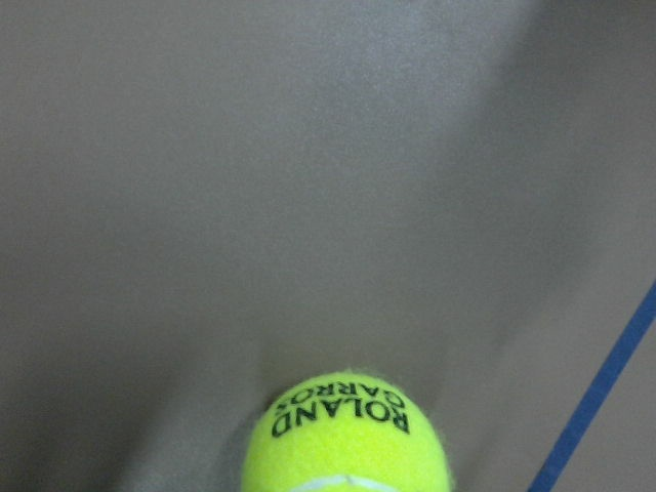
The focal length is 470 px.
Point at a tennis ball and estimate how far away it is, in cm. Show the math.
Pixel: (344, 431)
Endpoints: (253, 432), (434, 432)
Span in the image = 434 − 253 = 181 px
Actual span ≈ 6.0 cm
Depth = focal length × actual span ÷ span in the image = 470 × 6.0 ÷ 181 = 15.6 cm
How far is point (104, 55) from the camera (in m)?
0.174
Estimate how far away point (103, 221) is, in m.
0.177
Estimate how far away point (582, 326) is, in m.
0.207
